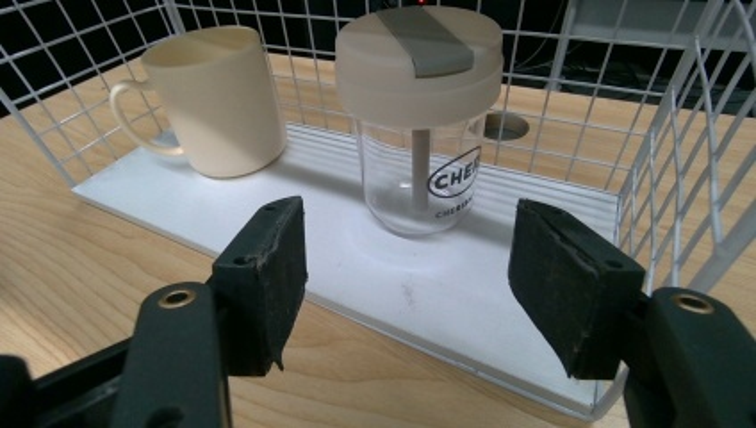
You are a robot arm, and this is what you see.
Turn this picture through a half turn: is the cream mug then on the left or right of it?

right

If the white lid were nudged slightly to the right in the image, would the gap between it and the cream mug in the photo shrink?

no

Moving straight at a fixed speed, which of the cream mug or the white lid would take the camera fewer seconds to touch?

the white lid

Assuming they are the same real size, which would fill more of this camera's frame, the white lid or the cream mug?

the white lid

